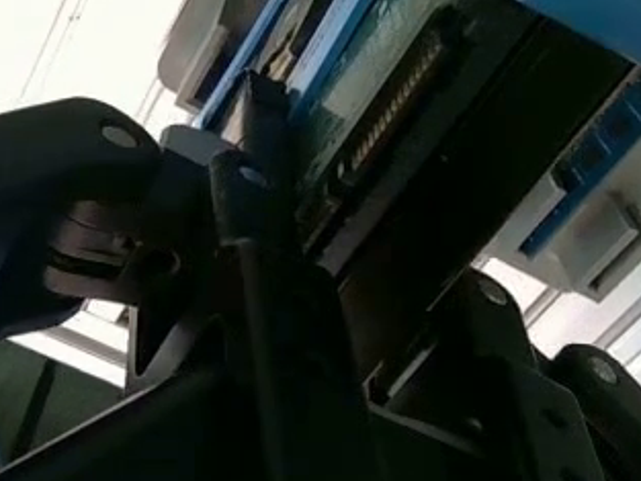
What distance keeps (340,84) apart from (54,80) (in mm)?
211

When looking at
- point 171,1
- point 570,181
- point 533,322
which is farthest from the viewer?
point 533,322

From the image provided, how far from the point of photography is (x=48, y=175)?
96 mm

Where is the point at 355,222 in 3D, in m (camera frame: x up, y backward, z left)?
(0.003, -0.115, -0.005)

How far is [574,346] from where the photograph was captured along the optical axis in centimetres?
12.7

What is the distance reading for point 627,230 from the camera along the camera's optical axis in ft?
1.06

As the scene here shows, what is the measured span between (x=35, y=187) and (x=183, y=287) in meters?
0.03

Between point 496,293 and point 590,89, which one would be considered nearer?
point 590,89

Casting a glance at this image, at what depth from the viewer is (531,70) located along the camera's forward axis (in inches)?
3.96

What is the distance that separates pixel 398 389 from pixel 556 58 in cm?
5.3

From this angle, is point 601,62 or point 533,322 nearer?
point 601,62

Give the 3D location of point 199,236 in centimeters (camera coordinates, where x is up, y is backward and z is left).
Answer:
(0.1, -11.0, 1.6)

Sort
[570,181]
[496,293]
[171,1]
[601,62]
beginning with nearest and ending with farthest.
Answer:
[601,62] < [496,293] < [171,1] < [570,181]

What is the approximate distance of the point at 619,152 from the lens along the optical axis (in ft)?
0.98

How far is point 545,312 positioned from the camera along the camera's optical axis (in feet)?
1.25

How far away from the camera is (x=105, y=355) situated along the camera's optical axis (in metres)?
0.39

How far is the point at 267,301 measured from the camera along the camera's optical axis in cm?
8.9

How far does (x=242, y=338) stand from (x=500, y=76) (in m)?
0.05

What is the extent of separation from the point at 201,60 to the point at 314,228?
0.623 ft

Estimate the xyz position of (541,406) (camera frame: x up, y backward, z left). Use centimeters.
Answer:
(-2.0, -9.9, -2.6)

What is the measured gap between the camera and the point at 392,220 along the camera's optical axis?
0.372 feet

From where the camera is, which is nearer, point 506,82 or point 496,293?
point 506,82

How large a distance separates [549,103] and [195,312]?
0.05m
